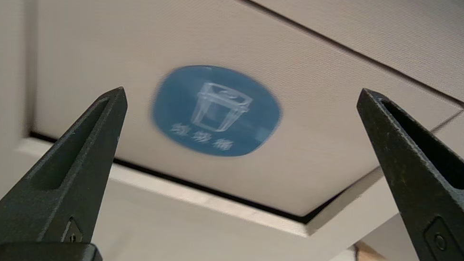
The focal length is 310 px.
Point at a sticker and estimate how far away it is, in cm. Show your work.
Location: (215, 109)
Edge pixels: (156, 94), (275, 127)
Size in pixels = sqrt((275 - 156)^2 + (127 - 94)^2) = 123 px
True size: about 9.2 cm
Depth = focal length * true size / size in pixels = 310 * 9.2 / 123 = 23.2 cm
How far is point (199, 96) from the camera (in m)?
0.215
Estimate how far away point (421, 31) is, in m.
0.182
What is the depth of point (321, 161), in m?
0.261
